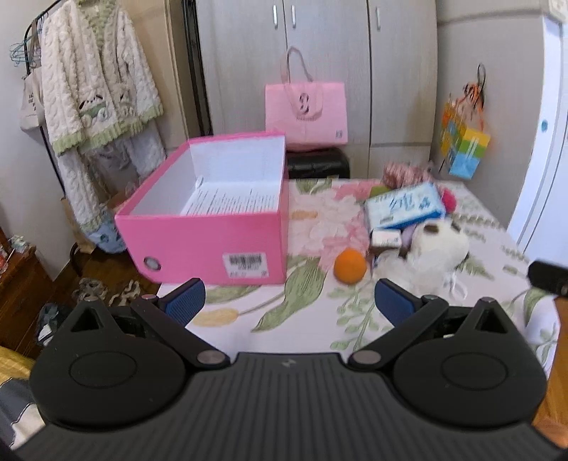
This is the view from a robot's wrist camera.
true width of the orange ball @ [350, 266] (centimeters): 4.1
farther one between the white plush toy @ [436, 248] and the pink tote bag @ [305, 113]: pink tote bag
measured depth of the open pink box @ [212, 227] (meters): 0.263
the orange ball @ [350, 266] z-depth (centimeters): 30.2
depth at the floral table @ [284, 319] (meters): 0.278
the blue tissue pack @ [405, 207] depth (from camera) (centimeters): 37.3
